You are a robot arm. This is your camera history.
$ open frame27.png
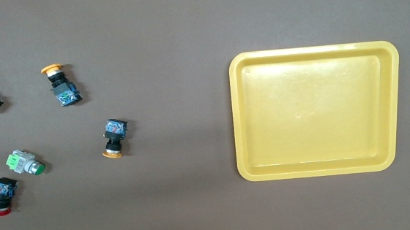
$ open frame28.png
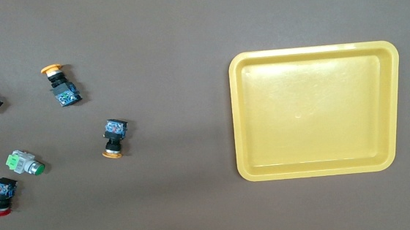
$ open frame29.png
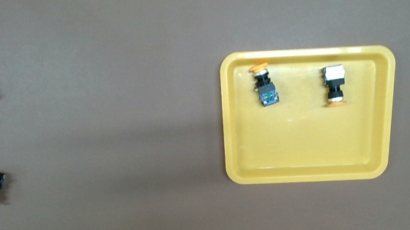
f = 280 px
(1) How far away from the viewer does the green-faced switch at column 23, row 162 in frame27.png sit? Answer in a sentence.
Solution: It's 59 cm away.
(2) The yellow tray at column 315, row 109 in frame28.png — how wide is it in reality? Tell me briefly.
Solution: Probably around 33 cm.
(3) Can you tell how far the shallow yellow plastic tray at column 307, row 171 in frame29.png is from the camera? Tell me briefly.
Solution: Roughly 60 cm from the viewpoint.
